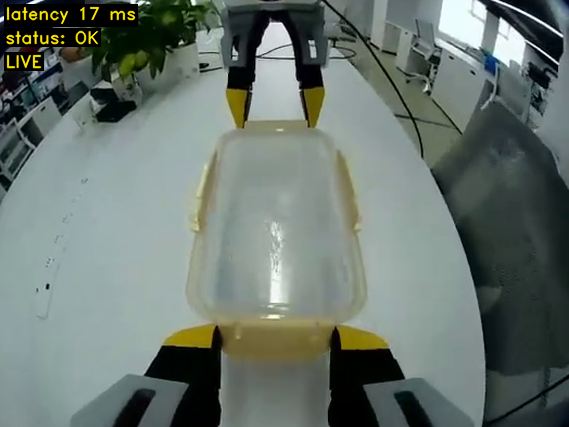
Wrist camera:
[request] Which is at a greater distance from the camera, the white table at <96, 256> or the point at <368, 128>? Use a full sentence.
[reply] Of the white table at <96, 256> and the point at <368, 128>, the one farther from the camera is the point at <368, 128>.
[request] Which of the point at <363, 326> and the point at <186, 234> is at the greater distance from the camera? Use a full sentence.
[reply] Between the point at <363, 326> and the point at <186, 234>, the greater distance from the camera belongs to the point at <186, 234>.
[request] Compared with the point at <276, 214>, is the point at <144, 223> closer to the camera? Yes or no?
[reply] No.
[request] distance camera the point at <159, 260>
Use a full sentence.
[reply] The estimated depth of the point at <159, 260> from the camera is 226 millimetres.
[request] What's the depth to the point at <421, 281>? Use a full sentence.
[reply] In camera coordinates, the point at <421, 281> has a depth of 210 millimetres.
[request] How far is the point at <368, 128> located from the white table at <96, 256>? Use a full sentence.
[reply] Measured point to point, the point at <368, 128> and the white table at <96, 256> are 469 millimetres apart.
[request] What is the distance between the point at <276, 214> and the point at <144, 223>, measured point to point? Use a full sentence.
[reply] As the crow flies, the point at <276, 214> to the point at <144, 223> is 174 millimetres.
